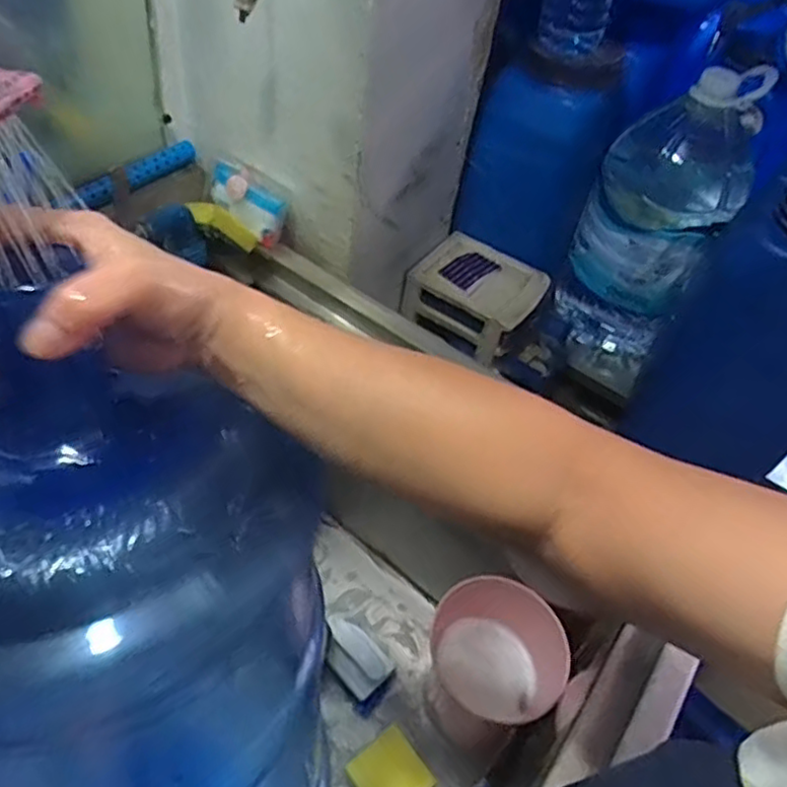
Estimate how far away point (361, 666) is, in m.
0.81
